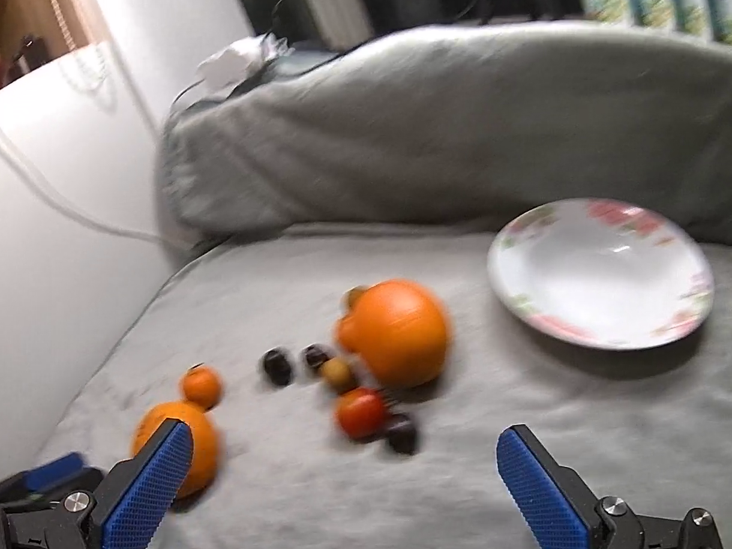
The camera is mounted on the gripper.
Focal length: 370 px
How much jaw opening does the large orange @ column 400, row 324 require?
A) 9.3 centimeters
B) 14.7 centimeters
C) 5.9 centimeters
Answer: C
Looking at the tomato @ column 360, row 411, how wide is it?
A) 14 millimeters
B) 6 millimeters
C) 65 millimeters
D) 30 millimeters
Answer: D
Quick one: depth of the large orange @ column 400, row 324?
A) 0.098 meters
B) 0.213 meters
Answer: B
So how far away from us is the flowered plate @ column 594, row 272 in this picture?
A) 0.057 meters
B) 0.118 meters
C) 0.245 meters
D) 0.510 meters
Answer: C
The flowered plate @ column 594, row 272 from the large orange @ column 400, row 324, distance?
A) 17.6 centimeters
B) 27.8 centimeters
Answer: A
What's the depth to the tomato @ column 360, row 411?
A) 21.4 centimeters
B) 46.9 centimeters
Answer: A
